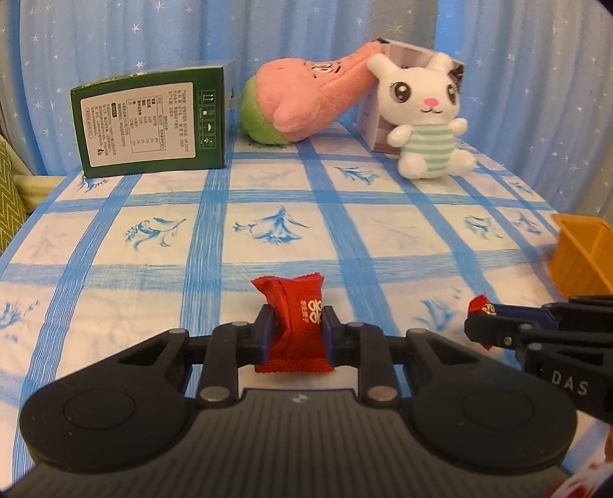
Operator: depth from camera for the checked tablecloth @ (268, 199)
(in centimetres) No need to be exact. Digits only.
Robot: 30
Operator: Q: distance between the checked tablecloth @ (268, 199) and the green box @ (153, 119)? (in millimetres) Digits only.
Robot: 174
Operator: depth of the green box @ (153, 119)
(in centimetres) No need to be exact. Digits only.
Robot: 29
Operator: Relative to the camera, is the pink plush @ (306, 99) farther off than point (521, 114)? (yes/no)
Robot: No.
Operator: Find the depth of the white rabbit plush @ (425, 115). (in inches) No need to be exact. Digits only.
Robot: 13
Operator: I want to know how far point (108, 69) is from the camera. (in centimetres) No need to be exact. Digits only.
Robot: 57
